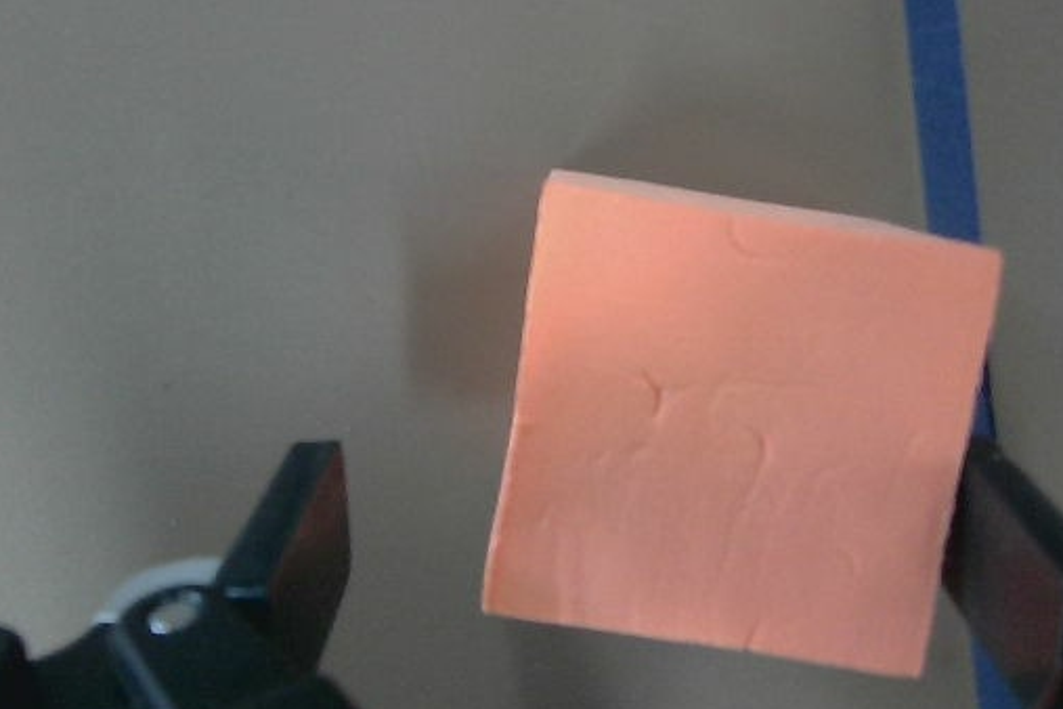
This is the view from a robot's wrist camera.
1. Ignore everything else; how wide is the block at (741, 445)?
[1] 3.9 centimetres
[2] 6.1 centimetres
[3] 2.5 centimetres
2
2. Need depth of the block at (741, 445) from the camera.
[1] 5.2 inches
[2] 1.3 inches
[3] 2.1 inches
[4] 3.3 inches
1
